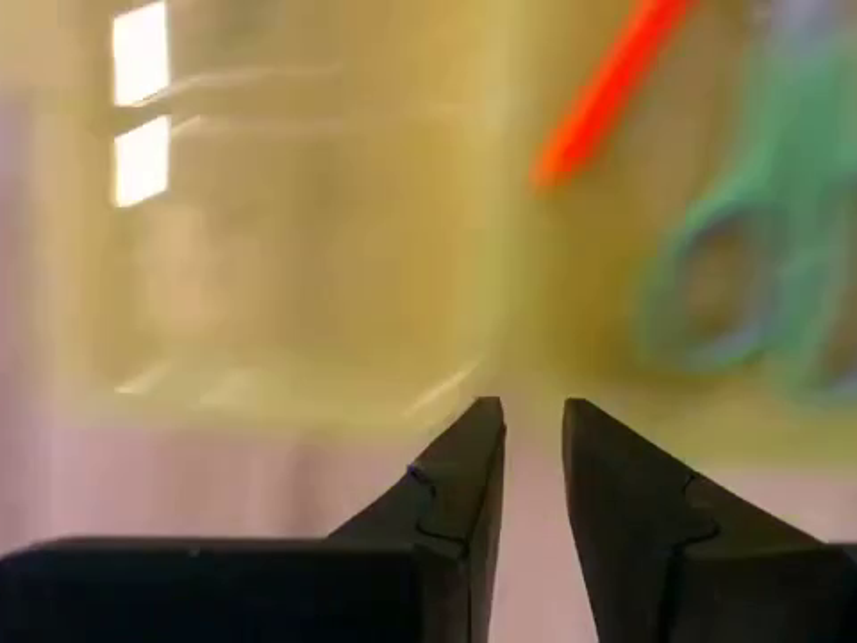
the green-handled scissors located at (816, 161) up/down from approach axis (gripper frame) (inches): 1.7 up
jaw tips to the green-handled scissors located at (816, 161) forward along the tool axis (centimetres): 6.5
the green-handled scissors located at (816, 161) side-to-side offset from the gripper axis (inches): 3.1 right
